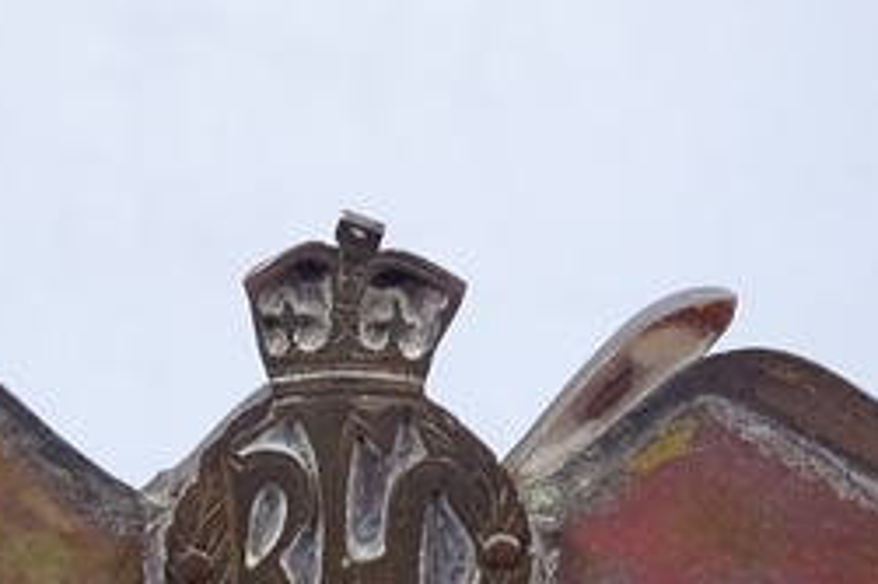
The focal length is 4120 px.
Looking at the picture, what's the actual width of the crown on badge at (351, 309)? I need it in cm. 1.6 cm.
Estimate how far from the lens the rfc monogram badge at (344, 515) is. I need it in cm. 33.1 cm.
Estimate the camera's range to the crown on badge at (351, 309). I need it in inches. 12.9 in.
